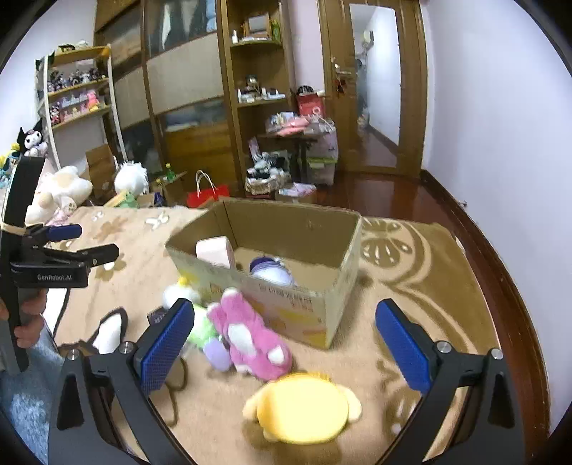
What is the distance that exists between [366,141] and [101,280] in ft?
6.92

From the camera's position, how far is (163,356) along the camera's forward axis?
0.229 feet

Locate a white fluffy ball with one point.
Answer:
(179, 293)

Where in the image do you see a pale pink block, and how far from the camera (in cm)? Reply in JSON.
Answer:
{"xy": [215, 252], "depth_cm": 32.2}

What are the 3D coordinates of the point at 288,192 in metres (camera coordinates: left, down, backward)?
(-0.023, -0.280, -1.372)

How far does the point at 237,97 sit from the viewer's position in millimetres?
1187

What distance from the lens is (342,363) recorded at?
230mm

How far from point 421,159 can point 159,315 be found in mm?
2239

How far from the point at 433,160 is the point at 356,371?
2018 millimetres

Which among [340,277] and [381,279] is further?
[381,279]

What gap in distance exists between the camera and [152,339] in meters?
0.07

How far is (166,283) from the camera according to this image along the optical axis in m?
0.37

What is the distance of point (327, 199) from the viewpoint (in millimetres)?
1560

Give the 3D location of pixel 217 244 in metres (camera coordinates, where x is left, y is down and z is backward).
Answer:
(0.103, 0.011, -0.326)

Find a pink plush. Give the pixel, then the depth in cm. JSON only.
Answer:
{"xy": [250, 340], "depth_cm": 21.0}

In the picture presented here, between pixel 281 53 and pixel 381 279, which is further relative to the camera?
pixel 281 53

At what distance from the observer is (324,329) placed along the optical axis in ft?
0.71

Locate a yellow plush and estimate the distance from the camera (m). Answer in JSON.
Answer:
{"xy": [304, 411], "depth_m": 0.155}

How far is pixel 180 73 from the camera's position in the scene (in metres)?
1.09

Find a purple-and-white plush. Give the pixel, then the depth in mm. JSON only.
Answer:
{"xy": [272, 272], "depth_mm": 295}

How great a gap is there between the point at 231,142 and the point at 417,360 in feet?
5.02

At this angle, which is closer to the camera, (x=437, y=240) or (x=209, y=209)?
(x=209, y=209)

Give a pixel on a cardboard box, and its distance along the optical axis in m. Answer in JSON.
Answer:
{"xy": [300, 304], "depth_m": 0.205}
